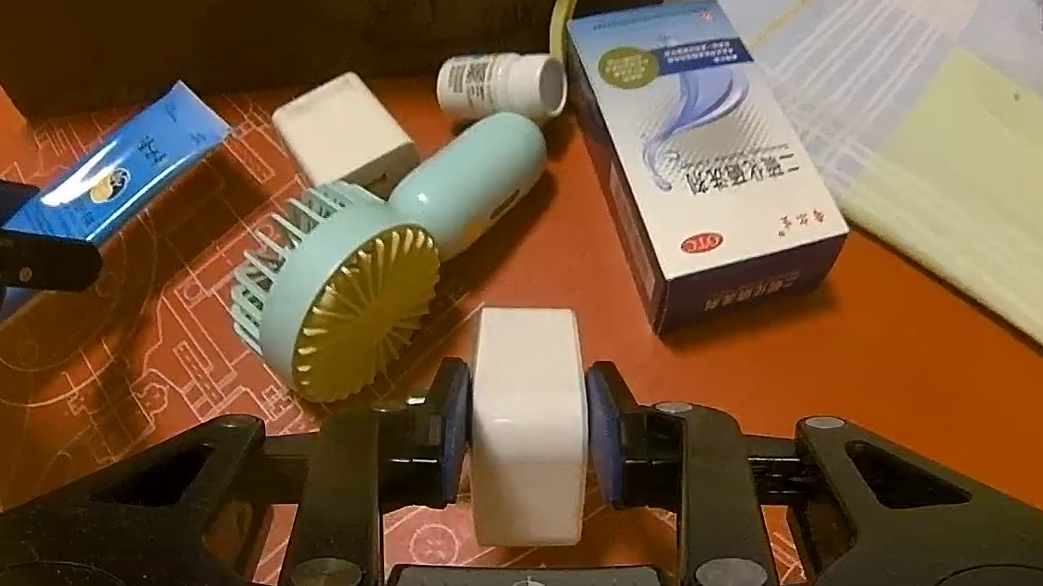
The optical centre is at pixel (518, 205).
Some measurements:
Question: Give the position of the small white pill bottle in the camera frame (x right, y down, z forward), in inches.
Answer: (-0.4, -1.9, 10.3)

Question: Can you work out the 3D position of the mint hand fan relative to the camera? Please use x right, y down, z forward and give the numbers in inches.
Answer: (-1.6, 0.5, 7.4)

